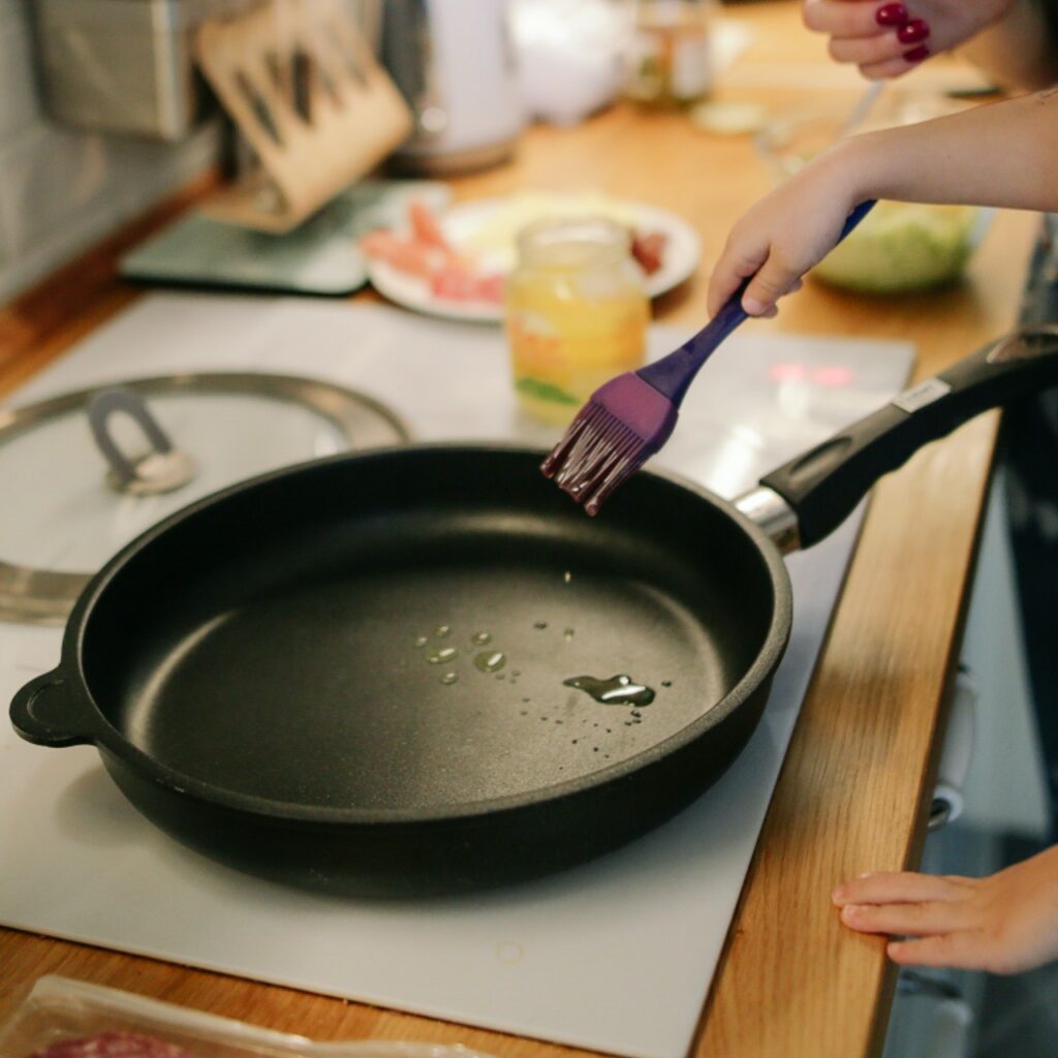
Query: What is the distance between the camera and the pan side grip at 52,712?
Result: Approximately 88.5 centimeters.
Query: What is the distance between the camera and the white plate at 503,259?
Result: Approximately 145.3 centimeters.
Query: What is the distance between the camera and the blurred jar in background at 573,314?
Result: Approximately 118.5 centimeters.
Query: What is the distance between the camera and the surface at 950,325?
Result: Approximately 132.7 centimeters.
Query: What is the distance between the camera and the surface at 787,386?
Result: Approximately 124.9 centimeters.
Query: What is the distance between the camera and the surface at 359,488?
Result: Approximately 109.8 centimeters.
